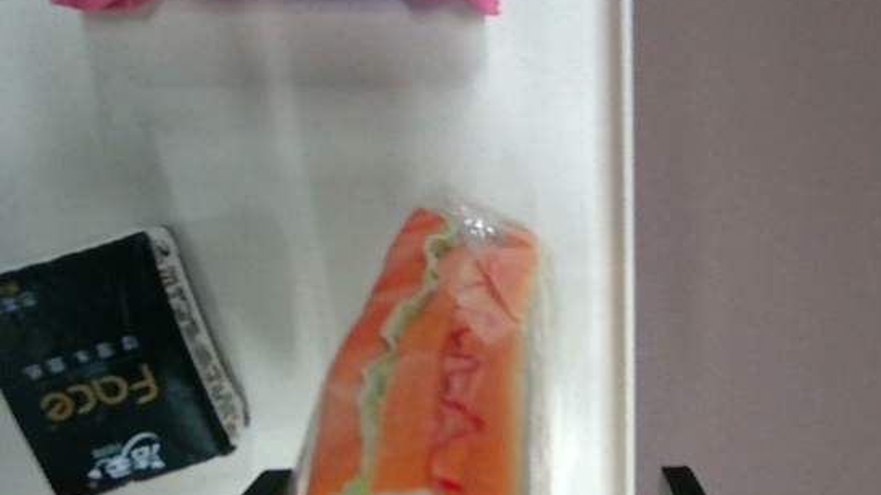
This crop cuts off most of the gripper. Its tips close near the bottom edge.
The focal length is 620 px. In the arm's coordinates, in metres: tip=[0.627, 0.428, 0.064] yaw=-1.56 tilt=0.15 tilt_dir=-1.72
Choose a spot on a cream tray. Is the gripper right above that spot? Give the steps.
Cream tray: pixel (242, 116)
Going straight down, the gripper lands at: (483, 473)
Offset right in the picture ≈ -0.069 m
Offset up in the picture ≈ 0.094 m
Picture right, in the arm's axes = (cos(yaw), sin(yaw)) = (cos(-1.56), sin(-1.56)) = (0.011, -1.000)
Picture up, in the arm's axes = (-sin(yaw), cos(yaw)) = (1.000, 0.011)
Move = offset right × picture right + offset up × picture up = -0.069 × (0.011, -1.000) + 0.094 × (1.000, 0.011) = (0.093, 0.070) m
New position = tip + move = (0.627, 0.428) + (0.093, 0.070) = (0.720, 0.498) m
Distance to move = √(0.093² + 0.070²) = 0.116 m
Lined up (within 0.02 m)? 0.116 ≥ 0.02, so no
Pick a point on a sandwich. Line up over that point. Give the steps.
Sandwich: pixel (427, 405)
Going straight down, the gripper lands at: (483, 473)
Offset right in the picture ≈ -0.013 m
Offset up in the picture ≈ 0.027 m
Picture right, in the arm's axes = (cos(yaw), sin(yaw)) = (cos(-1.56), sin(-1.56)) = (0.011, -1.000)
Picture up, in the arm's axes = (-sin(yaw), cos(yaw)) = (1.000, 0.011)
Move = offset right × picture right + offset up × picture up = -0.013 × (0.011, -1.000) + 0.027 × (1.000, 0.011) = (0.027, 0.013) m
New position = tip + move = (0.627, 0.428) + (0.027, 0.013) = (0.654, 0.441) m
Distance to move = √(0.027² + 0.013²) = 0.030 m
Lined up before moving (within 0.02 m)? 0.030 ≥ 0.02, so no
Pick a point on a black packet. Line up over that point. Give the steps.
Black packet: pixel (113, 365)
Going straight down, the gripper lands at: (483, 473)
Offset right in the picture ≈ -0.103 m
Offset up in the picture ≈ 0.022 m
Picture right, in the arm's axes = (cos(yaw), sin(yaw)) = (cos(-1.56), sin(-1.56)) = (0.011, -1.000)
Picture up, in the arm's axes = (-sin(yaw), cos(yaw)) = (1.000, 0.011)
Move = offset right × picture right + offset up × picture up = -0.103 × (0.011, -1.000) + 0.022 × (1.000, 0.011) = (0.021, 0.103) m
New position = tip + move = (0.627, 0.428) + (0.021, 0.103) = (0.648, 0.531) m
Distance to move = √(0.021² + 0.103²) = 0.105 m
Lined up before moving (within 0.02 m)? 0.105 ≥ 0.02, so no
